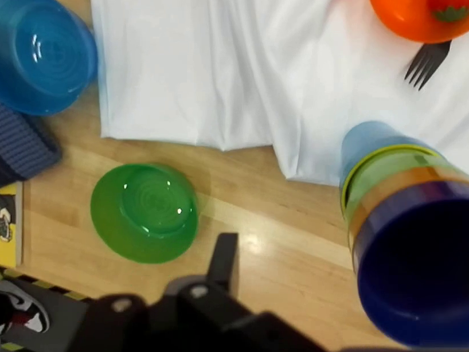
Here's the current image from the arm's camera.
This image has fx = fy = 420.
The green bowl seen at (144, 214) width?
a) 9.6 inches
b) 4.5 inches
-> b)
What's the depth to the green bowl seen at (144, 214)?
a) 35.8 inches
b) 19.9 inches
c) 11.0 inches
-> b)
